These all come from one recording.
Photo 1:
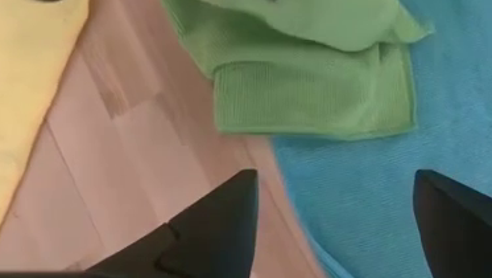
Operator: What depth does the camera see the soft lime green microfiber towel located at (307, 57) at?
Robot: 274 millimeters
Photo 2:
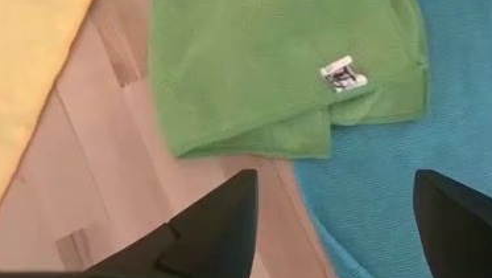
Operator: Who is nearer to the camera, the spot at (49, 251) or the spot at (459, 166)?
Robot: the spot at (459, 166)
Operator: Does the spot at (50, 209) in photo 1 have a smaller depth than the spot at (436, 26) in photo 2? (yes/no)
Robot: no
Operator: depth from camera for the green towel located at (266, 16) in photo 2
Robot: 275 millimeters
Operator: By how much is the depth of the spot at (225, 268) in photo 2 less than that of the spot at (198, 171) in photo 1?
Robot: 236 millimeters
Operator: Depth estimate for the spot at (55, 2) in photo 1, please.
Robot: 335 millimeters
